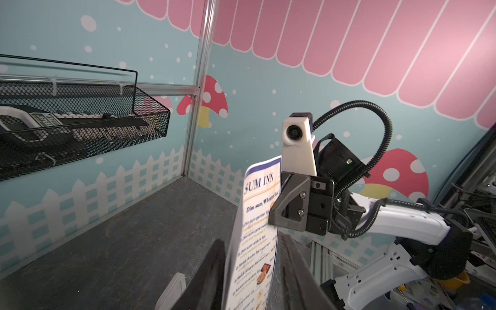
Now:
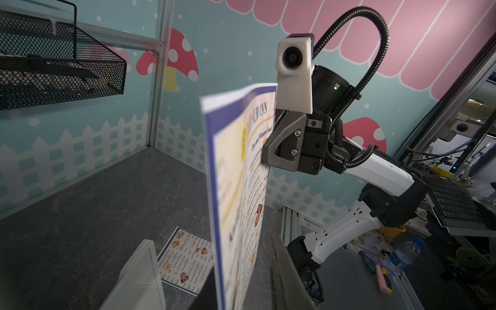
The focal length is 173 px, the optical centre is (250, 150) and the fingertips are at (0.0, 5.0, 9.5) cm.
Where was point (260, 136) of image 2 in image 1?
[266, 200]
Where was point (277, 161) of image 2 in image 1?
[285, 222]
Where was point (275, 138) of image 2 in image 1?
[281, 201]
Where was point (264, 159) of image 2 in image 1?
[271, 220]
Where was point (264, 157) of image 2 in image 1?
[271, 219]
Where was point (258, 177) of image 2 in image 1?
[264, 236]
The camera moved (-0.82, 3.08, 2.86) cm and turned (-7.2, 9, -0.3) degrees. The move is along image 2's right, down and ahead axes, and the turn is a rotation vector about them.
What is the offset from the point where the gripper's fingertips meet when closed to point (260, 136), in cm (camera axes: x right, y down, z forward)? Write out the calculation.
Match in image 1: (266, 200)
Lens distortion: small, but non-square pixels can throw off triangulation
Depth ≈ 13.8 cm
Right of the camera = (x - centre x) * depth / focal length = (260 - 250) * 13.8 / 173 = 0.8 cm
Down from the camera = (y - centre y) * depth / focal length = (136 - 150) * 13.8 / 173 = -1.1 cm
From the fingertips = (right, down, depth) - fingertips = (0.8, -1.1, 13.8) - (0.0, 5.0, 9.5) = (0.8, -6.1, 4.3) cm
Between the fingers? no
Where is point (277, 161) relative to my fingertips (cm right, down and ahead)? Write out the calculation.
Match in image 1: (285, 222)
Lens distortion: small, but non-square pixels can throw off triangulation
Depth ≈ 17.3 cm
Right of the camera = (x - centre x) * depth / focal length = (277 - 250) * 17.3 / 173 = 2.7 cm
Down from the camera = (y - centre y) * depth / focal length = (161 - 150) * 17.3 / 173 = 1.1 cm
From the fingertips = (right, down, depth) - fingertips = (2.7, 1.1, 17.3) - (0.0, 5.0, 9.5) = (2.7, -3.9, 7.8) cm
Between the fingers? no
